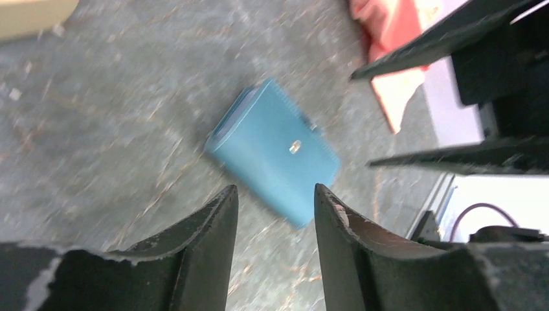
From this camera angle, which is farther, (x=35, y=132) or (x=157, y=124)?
(x=157, y=124)

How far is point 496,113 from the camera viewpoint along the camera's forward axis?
0.608 ft

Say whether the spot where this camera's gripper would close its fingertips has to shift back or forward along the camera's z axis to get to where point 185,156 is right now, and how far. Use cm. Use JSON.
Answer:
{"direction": "forward", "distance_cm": 4.2}

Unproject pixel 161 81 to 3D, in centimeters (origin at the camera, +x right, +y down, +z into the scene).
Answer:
(-7.9, -5.0, 18.6)

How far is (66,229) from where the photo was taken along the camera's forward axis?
0.141 metres

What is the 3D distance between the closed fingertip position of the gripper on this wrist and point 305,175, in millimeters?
83

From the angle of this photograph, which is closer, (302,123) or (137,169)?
(137,169)

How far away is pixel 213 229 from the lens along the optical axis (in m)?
0.090

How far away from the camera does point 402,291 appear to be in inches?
1.98

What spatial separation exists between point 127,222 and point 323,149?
15.5 centimetres

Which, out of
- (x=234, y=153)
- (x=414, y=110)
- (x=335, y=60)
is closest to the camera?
(x=234, y=153)

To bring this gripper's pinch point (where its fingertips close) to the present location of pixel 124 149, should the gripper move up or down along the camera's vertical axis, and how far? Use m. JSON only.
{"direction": "up", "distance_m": 0.022}

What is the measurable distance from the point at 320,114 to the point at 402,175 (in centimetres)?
21.6

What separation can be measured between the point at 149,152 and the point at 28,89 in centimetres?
6.5

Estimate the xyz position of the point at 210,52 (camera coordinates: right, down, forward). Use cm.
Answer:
(-5.4, -8.0, 21.7)

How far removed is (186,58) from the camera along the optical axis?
20.2cm

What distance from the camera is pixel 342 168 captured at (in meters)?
0.326

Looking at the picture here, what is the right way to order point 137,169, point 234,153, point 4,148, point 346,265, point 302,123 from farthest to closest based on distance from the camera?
1. point 302,123
2. point 234,153
3. point 137,169
4. point 4,148
5. point 346,265

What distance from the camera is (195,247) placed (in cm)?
7.3

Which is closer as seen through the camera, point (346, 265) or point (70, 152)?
point (346, 265)

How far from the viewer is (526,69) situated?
15.8 cm

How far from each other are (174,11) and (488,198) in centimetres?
72.2

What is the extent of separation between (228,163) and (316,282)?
15.5 centimetres

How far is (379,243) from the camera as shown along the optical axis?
0.075 meters

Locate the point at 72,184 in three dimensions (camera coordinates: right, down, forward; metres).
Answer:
(-0.108, 0.015, 0.146)

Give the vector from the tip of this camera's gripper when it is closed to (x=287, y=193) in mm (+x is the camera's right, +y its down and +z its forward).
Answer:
(9, 10, 70)

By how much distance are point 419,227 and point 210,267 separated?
455mm
